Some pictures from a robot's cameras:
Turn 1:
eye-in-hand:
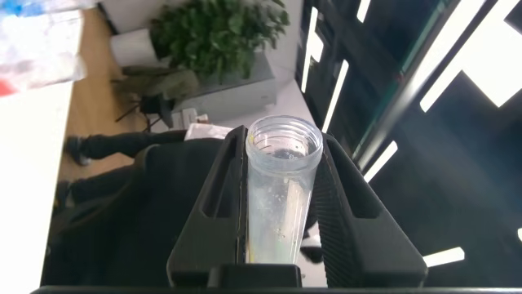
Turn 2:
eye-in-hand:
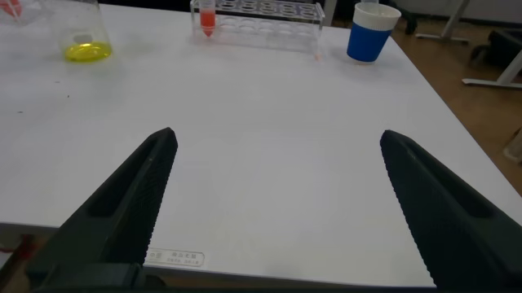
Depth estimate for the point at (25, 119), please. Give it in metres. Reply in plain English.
The depth at the point at (25, 119) is 0.32 m.

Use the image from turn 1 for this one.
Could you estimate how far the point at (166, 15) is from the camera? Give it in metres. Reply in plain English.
Seen from the camera, the point at (166, 15) lies at a depth of 2.76 m.

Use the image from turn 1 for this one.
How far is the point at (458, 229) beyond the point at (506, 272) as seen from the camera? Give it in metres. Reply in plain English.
The point at (458, 229) sits deeper in the scene than the point at (506, 272), by 0.49 m.

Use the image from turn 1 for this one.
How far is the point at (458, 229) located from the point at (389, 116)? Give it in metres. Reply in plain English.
The Euclidean distance from the point at (458, 229) to the point at (389, 116) measures 1.89 m.

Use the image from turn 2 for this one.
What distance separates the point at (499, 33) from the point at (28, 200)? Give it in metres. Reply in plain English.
The distance from the point at (499, 33) to the point at (28, 200) is 3.07 m.

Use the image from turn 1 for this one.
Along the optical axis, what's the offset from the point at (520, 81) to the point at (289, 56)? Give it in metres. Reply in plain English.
Along the optical axis, the point at (289, 56) lies beyond the point at (520, 81) by 1.41 m.

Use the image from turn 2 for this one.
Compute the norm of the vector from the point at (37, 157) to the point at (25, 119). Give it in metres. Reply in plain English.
Taking depth into account, the point at (37, 157) and the point at (25, 119) are 0.08 m apart.

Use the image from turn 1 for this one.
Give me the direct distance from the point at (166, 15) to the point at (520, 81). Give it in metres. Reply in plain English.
The vector from the point at (166, 15) to the point at (520, 81) has a length of 3.48 m.

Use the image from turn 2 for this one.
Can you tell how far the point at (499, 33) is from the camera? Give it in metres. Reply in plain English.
Along the camera's viewing axis, the point at (499, 33) is 2.15 m out.

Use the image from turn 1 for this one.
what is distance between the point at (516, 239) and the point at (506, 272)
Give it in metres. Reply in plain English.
The distance separating the point at (516, 239) and the point at (506, 272) is roughly 0.50 m.

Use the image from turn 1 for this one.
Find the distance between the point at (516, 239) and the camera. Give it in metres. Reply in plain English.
Seen from the camera, the point at (516, 239) lies at a depth of 3.00 m.

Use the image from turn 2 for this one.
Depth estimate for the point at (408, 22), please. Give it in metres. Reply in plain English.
Seen from the camera, the point at (408, 22) lies at a depth of 2.62 m.

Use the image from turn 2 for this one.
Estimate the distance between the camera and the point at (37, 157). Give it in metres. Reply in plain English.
Measured from the camera, the point at (37, 157) is 0.28 m away.

